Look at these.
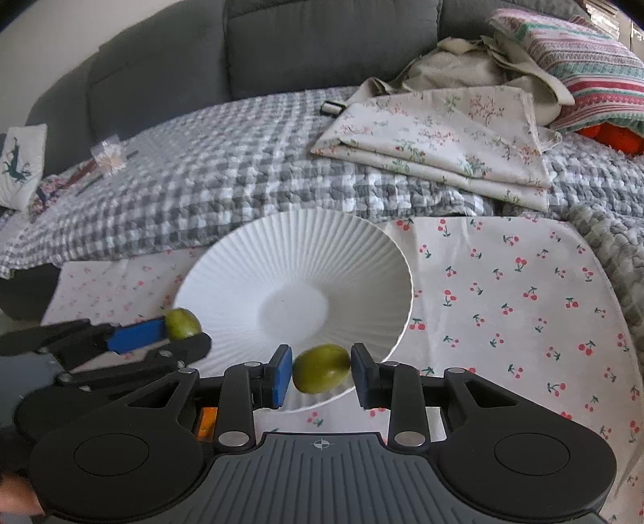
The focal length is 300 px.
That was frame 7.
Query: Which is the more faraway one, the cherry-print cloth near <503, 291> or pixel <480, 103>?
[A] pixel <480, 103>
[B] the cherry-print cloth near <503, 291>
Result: [A]
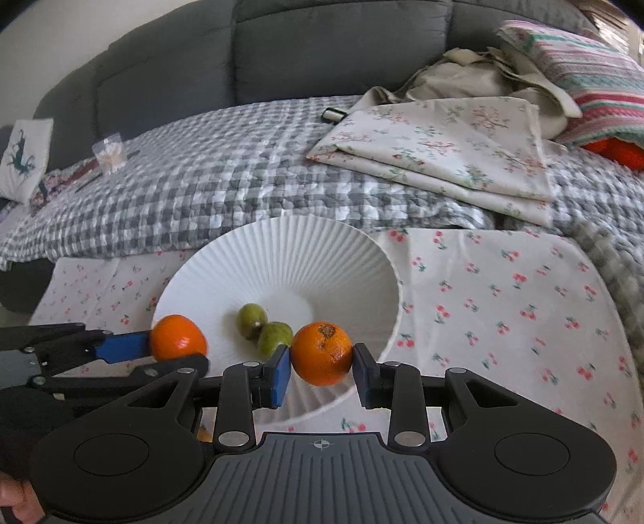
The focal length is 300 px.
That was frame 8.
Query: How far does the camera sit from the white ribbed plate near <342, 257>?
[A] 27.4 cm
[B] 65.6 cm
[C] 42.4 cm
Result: [A]
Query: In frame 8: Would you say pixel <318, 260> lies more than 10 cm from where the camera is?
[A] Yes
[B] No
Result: [A]
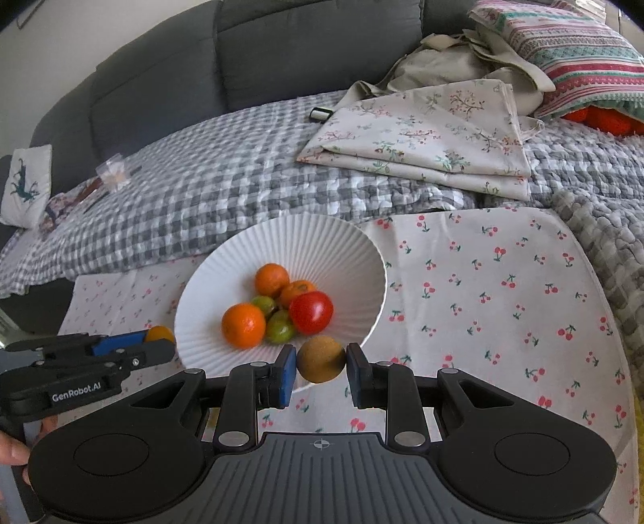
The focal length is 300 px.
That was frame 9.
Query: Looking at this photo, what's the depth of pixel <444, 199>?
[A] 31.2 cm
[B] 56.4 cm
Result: [A]
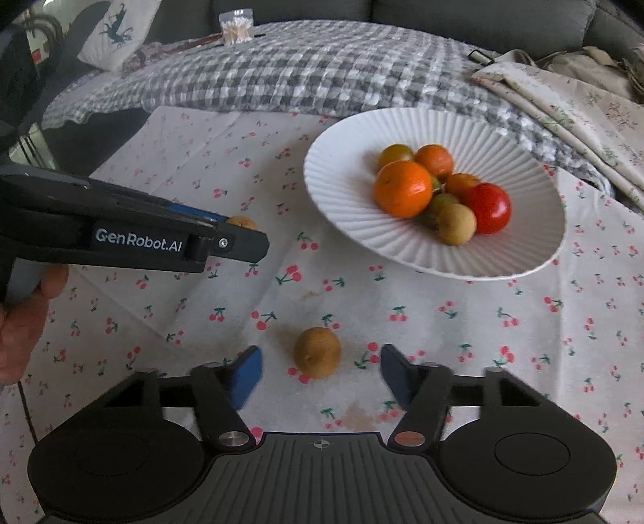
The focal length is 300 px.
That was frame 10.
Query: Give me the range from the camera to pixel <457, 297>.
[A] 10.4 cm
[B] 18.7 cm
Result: [B]
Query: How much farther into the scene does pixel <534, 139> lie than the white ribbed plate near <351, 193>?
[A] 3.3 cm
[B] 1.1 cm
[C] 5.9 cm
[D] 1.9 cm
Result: [A]
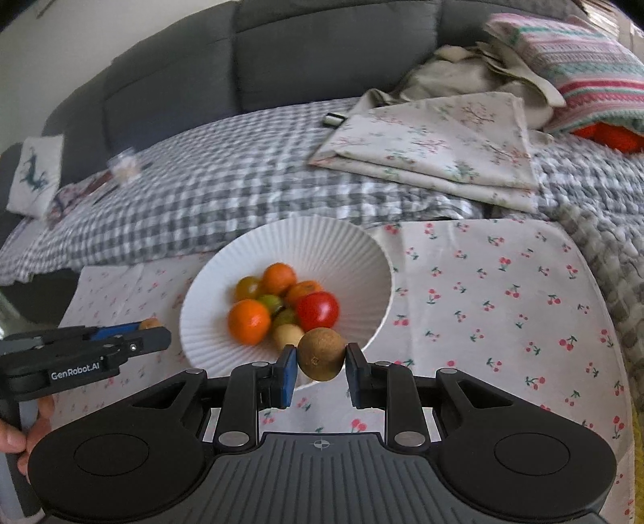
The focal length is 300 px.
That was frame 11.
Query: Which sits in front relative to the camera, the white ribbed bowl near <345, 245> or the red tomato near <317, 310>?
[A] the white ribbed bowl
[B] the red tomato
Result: [B]
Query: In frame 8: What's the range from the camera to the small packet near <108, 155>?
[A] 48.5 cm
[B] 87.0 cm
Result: [A]
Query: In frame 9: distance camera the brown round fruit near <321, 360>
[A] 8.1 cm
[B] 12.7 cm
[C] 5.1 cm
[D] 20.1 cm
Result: [B]
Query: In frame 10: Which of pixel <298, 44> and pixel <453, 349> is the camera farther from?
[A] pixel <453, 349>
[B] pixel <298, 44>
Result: [B]
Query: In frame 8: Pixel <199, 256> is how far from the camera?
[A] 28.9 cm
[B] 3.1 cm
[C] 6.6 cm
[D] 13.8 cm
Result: [A]
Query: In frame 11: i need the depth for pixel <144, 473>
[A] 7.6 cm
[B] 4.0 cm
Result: [B]
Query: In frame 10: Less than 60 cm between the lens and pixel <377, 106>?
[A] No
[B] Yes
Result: [B]
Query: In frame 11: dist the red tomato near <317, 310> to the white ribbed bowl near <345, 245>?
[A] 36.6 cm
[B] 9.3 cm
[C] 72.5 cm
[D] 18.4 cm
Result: [B]
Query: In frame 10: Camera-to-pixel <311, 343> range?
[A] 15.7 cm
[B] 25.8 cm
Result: [A]
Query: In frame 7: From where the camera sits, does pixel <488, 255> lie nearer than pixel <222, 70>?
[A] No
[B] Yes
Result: [B]
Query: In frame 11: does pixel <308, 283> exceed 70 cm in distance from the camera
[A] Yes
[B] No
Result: [B]
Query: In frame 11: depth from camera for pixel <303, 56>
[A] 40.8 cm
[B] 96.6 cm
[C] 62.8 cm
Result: [C]
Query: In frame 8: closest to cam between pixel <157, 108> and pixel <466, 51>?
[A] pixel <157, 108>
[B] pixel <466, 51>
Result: [B]
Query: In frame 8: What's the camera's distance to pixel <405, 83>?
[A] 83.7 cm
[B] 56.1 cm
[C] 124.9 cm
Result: [B]
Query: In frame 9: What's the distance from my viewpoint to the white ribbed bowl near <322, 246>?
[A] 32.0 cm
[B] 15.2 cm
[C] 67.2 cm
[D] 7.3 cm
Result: [A]
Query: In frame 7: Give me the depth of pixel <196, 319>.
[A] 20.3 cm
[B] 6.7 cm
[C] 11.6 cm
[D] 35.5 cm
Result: [A]
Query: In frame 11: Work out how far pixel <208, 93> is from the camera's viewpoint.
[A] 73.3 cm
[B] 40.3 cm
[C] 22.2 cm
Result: [A]
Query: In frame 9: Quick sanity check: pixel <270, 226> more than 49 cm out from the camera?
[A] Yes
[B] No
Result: [B]
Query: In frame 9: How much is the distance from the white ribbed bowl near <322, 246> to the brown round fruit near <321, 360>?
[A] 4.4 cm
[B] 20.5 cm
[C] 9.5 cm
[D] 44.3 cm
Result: [B]
